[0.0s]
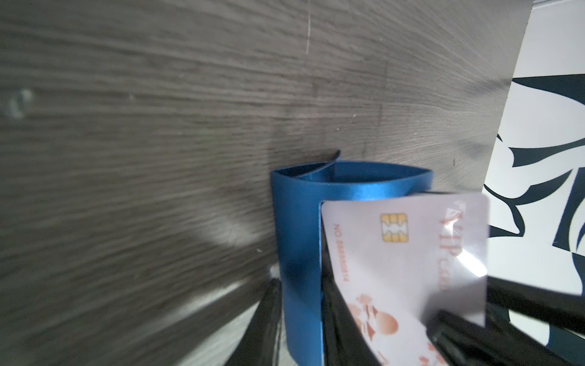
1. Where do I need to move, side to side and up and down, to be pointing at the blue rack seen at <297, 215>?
right: 0.1 cm, then up: 4.1 cm
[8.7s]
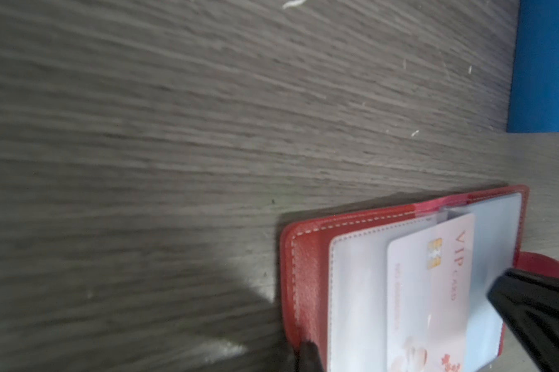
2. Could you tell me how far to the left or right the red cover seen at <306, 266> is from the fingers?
right: 0.6 cm
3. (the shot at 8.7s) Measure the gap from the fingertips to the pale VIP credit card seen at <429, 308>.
~6.8 cm
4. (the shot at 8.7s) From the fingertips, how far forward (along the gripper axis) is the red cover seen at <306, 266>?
~1.0 cm
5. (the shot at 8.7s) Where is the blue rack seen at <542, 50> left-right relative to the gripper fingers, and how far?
right: 11.9 cm
